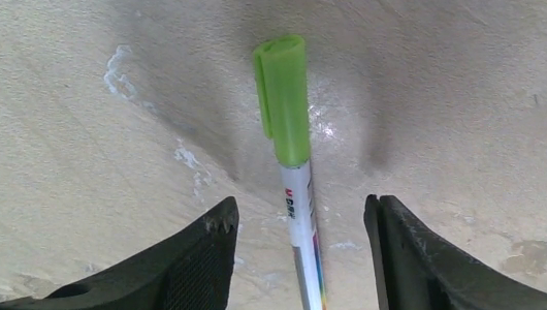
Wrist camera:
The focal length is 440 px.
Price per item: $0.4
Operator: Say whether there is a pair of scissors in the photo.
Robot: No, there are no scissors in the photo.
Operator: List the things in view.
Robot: A capped marker, two black gripper fingers and a pale, worn surface are in view.
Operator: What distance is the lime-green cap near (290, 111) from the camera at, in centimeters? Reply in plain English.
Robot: The z-distance from the camera to the lime-green cap near (290, 111) is 13.0 cm.
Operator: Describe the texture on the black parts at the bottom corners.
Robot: They have rows of fine parallel ridges.
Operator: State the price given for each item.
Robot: $0.4 per item
